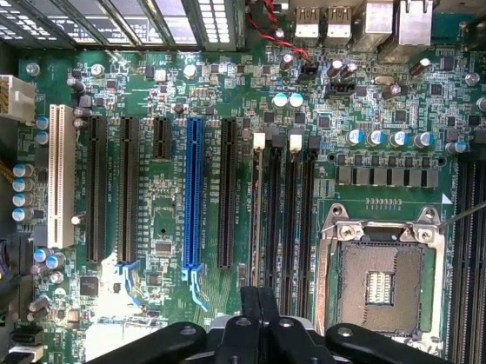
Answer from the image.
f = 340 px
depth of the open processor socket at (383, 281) 20.9 centimeters.
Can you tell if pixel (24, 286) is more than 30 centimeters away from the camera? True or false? False.
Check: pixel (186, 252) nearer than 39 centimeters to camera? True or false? True.
